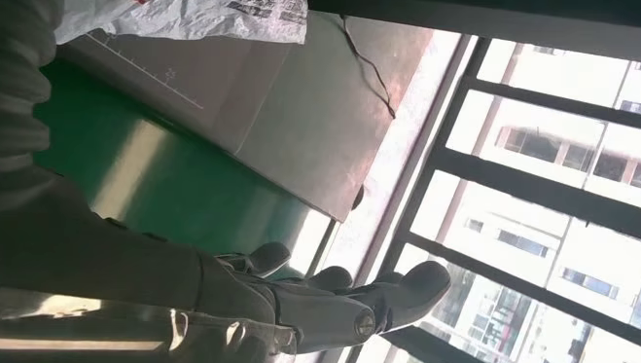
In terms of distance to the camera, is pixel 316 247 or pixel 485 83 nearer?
pixel 316 247

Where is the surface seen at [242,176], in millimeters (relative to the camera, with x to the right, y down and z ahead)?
(-86, -6, 470)

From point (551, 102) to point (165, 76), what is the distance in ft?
8.62

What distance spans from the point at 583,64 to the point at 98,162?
9.205ft

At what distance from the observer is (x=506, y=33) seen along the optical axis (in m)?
0.27

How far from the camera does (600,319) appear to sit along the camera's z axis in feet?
6.51

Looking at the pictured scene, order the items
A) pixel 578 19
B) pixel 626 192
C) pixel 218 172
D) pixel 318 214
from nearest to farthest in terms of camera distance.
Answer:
1. pixel 578 19
2. pixel 218 172
3. pixel 318 214
4. pixel 626 192

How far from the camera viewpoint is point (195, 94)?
30.4 cm

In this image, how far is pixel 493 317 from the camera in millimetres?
2201

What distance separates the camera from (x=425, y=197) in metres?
2.57

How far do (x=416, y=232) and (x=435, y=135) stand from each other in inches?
23.32

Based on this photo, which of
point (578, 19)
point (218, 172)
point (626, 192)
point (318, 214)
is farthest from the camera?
point (626, 192)

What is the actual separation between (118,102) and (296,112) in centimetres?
18.7

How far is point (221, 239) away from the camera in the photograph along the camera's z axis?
480 mm

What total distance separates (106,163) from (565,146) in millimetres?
2541

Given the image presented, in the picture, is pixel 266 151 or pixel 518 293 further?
pixel 518 293

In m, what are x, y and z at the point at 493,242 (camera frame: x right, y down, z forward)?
(0.975, 0.344, 2.325)

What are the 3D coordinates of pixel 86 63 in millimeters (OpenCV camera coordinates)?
(-134, -67, 241)

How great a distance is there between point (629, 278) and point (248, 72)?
7.699ft

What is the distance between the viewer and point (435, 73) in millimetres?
2304

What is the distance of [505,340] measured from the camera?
7.022 feet

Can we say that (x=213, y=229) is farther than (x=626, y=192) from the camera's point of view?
No

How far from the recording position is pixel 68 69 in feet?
0.93
